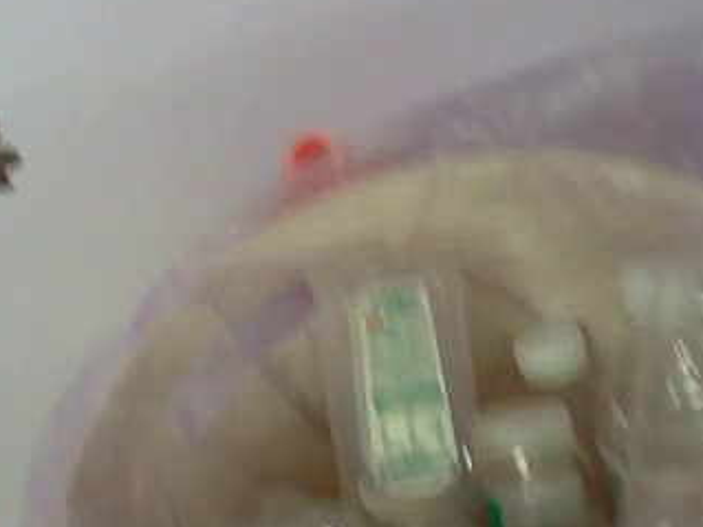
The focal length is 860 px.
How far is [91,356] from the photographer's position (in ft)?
1.617

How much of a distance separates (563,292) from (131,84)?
0.218m

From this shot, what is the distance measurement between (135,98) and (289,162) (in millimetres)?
79

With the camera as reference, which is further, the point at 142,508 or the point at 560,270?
the point at 560,270

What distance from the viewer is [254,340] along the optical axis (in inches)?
14.20

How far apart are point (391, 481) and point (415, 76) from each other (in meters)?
0.204

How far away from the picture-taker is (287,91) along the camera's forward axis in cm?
41.8

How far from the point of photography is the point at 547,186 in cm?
35.5

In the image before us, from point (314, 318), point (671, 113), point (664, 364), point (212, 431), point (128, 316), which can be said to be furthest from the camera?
point (128, 316)

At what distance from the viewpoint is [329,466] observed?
1.332 feet

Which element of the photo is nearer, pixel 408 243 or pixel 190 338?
pixel 190 338

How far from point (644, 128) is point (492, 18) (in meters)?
0.114

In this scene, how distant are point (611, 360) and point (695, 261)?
0.283 feet

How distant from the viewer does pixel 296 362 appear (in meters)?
0.383

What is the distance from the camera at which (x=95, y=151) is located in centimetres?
42.0

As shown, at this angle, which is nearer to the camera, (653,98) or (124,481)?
(124,481)

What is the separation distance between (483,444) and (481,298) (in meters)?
0.088

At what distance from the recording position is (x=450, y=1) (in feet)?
1.326

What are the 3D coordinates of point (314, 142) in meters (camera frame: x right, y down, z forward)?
(-0.018, -0.059, 0.436)

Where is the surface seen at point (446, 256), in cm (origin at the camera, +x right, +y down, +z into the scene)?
(4.4, -0.3, 39.6)

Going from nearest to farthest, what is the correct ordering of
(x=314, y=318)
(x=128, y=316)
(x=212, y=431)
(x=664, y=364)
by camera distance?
(x=664, y=364) < (x=212, y=431) < (x=314, y=318) < (x=128, y=316)

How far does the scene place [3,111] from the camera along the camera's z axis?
40.1cm

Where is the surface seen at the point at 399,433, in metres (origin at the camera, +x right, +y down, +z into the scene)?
(0.018, 0.063, 0.314)
